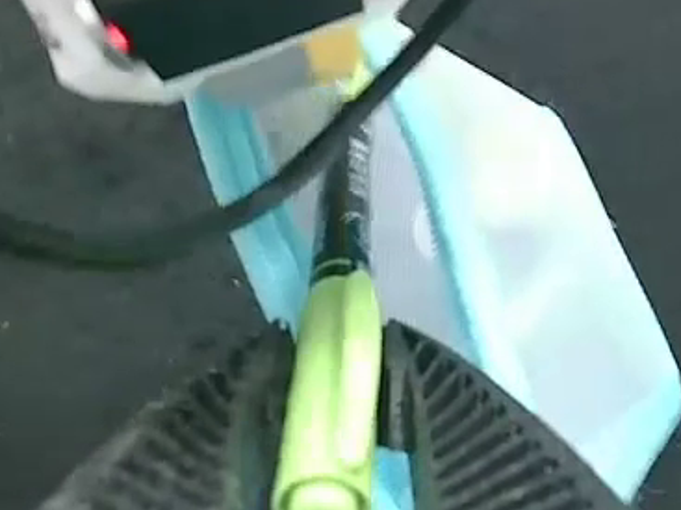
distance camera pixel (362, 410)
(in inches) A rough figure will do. I'd say 5 in.
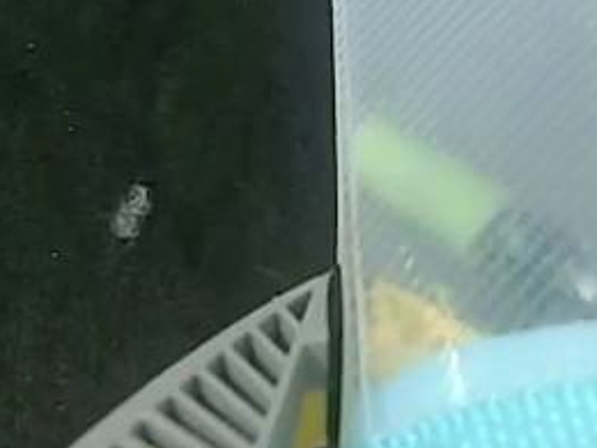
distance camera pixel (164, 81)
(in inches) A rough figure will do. I'd say 10 in.
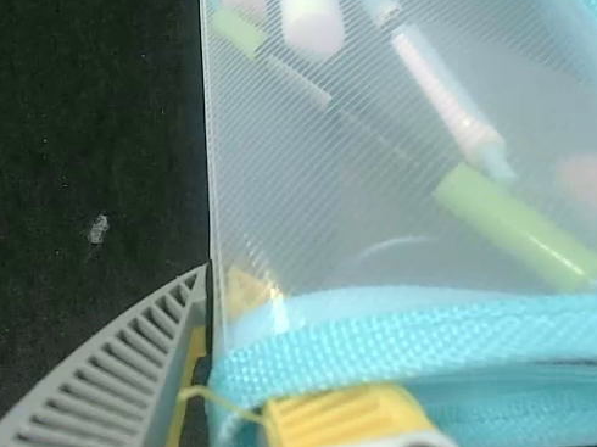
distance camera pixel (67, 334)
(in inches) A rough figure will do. I'd say 10 in.
